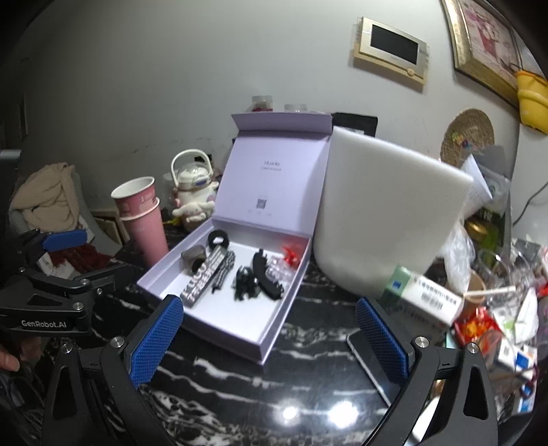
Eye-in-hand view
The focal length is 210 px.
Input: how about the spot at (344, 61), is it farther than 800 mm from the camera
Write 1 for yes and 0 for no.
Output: 0
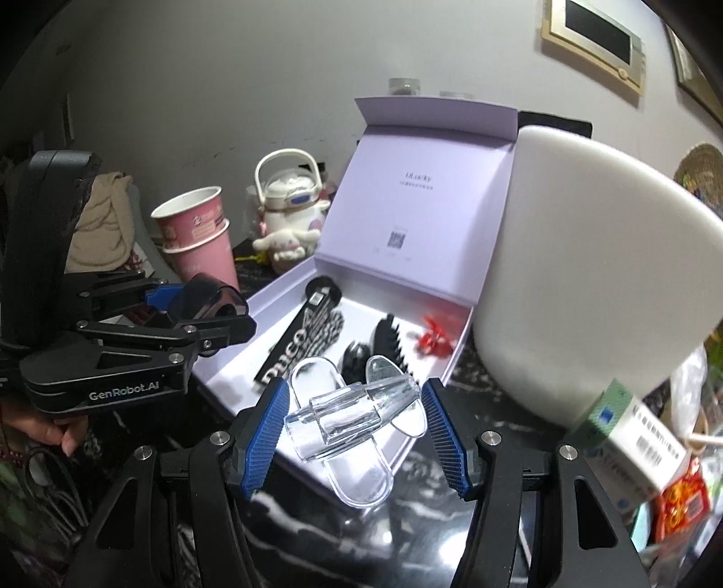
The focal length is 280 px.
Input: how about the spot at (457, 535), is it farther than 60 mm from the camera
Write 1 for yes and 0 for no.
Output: 1
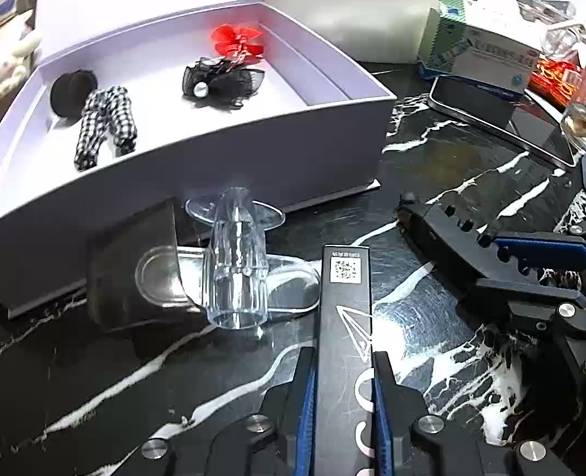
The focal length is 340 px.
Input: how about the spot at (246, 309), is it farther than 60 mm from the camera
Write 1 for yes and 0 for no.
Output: 1
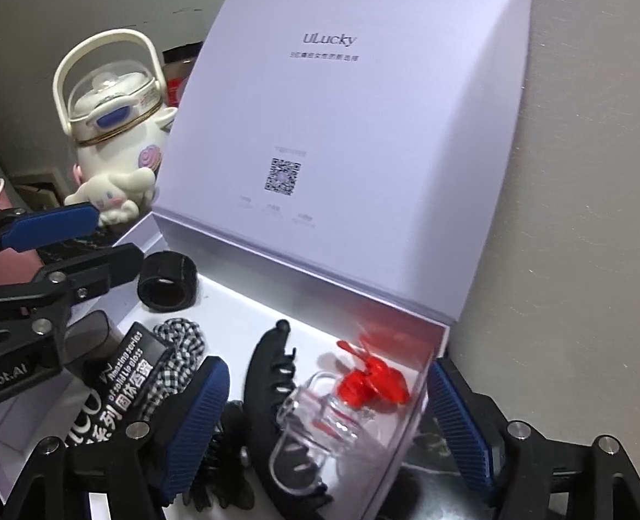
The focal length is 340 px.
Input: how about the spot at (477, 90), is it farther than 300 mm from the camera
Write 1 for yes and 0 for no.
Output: 0
